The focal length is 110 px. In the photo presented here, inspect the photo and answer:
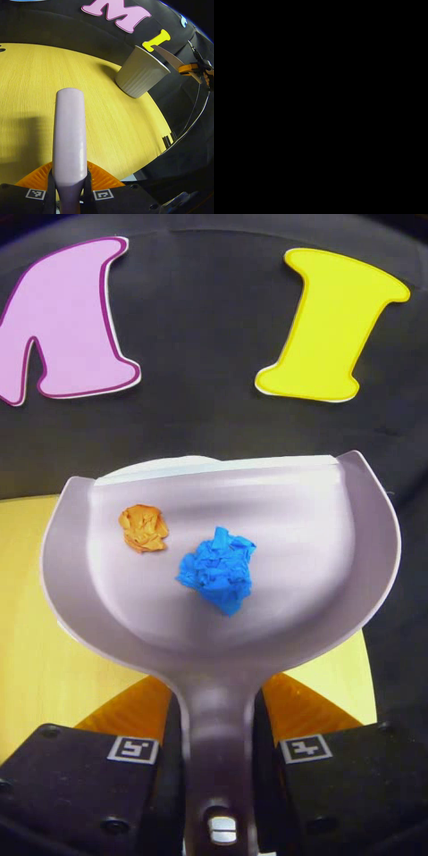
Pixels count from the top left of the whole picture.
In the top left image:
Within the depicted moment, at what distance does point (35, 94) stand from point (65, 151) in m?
0.21

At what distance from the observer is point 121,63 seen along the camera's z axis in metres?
0.73

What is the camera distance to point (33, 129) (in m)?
0.17

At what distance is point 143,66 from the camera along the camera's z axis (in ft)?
1.25

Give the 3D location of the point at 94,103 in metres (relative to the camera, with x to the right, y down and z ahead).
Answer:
(-0.036, -0.010, 0.320)

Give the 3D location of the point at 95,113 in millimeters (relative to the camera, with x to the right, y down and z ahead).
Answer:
(-31, 19, 297)

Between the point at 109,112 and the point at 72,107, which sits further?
the point at 109,112

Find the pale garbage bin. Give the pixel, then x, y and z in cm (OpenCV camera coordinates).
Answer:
(140,77), at (13.8, -12.8, 40.8)

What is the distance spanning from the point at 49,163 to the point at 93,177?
0.06 m

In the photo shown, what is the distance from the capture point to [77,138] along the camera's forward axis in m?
0.10

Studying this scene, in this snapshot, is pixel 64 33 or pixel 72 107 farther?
pixel 64 33

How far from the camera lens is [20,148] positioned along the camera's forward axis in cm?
13.5

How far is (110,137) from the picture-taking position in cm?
27.1

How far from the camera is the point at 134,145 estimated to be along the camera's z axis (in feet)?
0.99

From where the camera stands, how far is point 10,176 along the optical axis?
0.09 metres

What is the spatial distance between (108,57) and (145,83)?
0.36m

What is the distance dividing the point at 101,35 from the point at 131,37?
0.18 metres

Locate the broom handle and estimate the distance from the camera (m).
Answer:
(69, 131), 0.102 m

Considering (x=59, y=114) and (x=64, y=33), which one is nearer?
(x=59, y=114)
